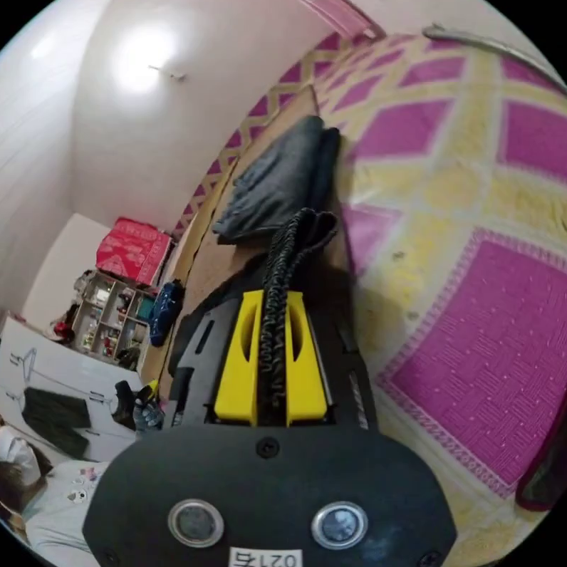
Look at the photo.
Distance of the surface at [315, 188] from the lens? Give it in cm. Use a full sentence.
The distance between the lens and the surface at [315, 188] is 30.6 centimeters.
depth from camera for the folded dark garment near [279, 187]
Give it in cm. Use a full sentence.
The depth of the folded dark garment near [279, 187] is 32.2 centimeters.
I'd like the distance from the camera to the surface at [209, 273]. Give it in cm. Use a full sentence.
The surface at [209, 273] has a depth from the camera of 70.2 centimeters.
